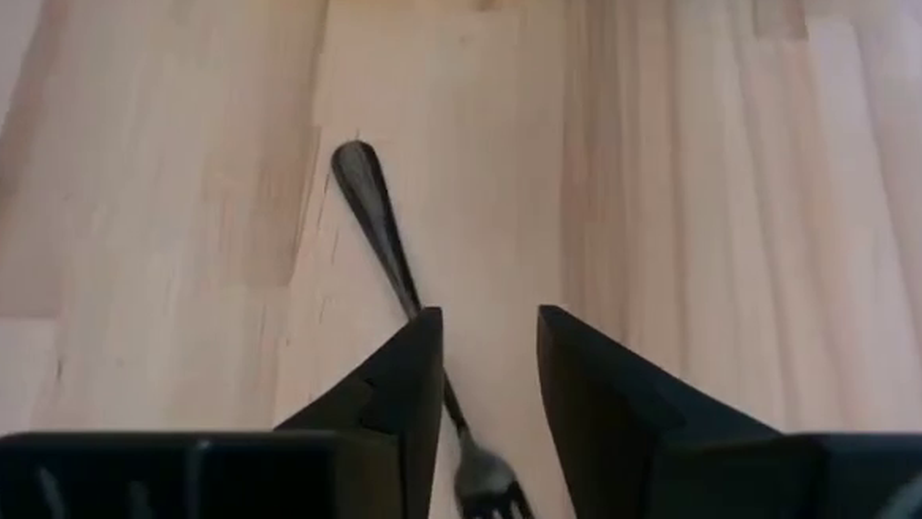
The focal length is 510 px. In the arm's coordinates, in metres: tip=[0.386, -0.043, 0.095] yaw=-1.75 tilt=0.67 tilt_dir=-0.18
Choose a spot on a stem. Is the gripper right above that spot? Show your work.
Stem: pixel (391, 258)
Where the gripper would land: (474, 360)
Error right in the picture ≈ -0.034 m
Error up in the picture ≈ 0.042 m
Picture right, in the arm's axes = (cos(yaw), sin(yaw)) = (cos(-1.75), sin(-1.75)) = (-0.178, -0.984)
Picture up, in the arm's axes = (-sin(yaw), cos(yaw)) = (0.984, -0.178)
Move = error right × picture right + error up × picture up = -0.034 × (-0.178, -0.984) + 0.042 × (0.984, -0.178) = (0.047, 0.026) m
New position = tip + move = (0.386, -0.043) + (0.047, 0.026) = (0.433, -0.017) m
Distance to move = √(0.047² + 0.026²) = 0.054 m
Lined up (within 0.02 m)? 0.054 ≥ 0.02, so no
